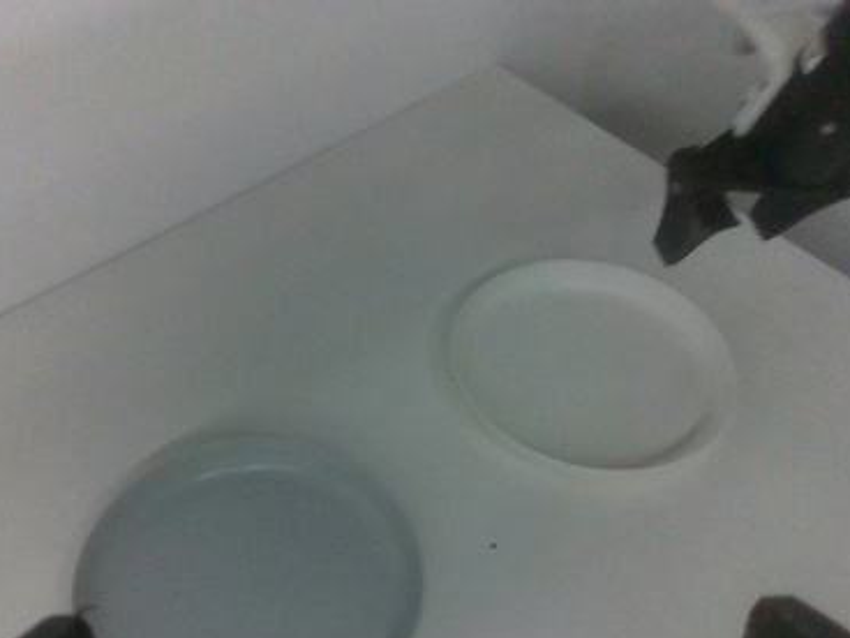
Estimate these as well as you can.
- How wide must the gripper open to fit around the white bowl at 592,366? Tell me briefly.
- Just about 7.4 inches.
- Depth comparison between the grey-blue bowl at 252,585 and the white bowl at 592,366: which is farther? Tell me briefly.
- The white bowl is farther.
